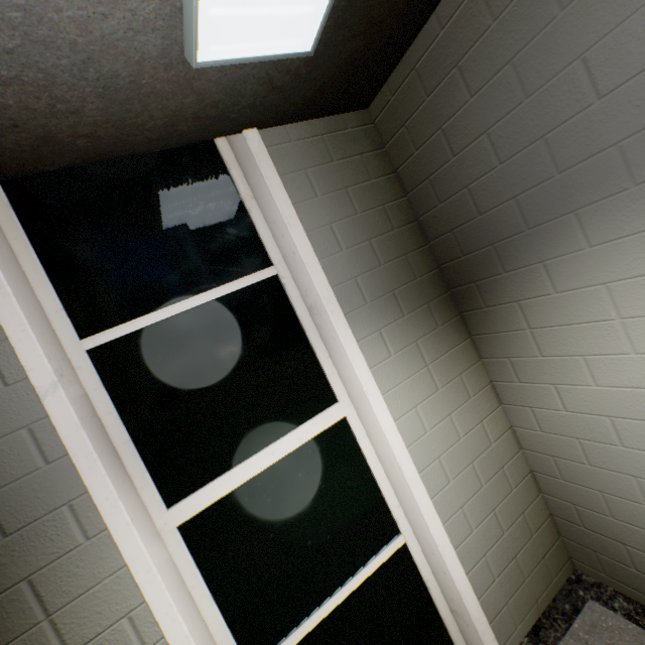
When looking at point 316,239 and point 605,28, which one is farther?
point 316,239

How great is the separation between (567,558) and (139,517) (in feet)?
8.82

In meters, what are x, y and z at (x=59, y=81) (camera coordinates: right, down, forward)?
(-0.83, -0.77, 1.02)

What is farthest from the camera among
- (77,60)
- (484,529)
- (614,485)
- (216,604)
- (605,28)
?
(484,529)

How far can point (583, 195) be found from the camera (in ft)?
4.27

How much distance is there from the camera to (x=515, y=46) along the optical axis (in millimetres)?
1286

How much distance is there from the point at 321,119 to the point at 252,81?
2.02 ft

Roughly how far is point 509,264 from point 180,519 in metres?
2.06

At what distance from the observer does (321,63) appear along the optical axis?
1478 mm

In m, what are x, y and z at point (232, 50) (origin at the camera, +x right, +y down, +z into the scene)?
(-0.32, -0.96, 1.14)

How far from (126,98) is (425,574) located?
2.82 m

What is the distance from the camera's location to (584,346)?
1.54m

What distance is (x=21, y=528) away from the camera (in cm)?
118

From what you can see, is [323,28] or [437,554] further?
[437,554]

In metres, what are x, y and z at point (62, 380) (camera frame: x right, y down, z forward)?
(-1.05, 0.23, 1.30)

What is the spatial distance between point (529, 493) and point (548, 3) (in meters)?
2.54

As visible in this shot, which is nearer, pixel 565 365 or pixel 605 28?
pixel 605 28

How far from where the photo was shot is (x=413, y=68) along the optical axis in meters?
1.67

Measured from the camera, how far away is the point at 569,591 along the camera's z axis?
2086 mm

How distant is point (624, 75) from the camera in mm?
1075

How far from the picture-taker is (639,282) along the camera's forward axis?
127 cm

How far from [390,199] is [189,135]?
1.17 meters

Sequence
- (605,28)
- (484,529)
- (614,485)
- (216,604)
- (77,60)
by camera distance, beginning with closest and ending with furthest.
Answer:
(77,60) < (605,28) < (216,604) < (614,485) < (484,529)
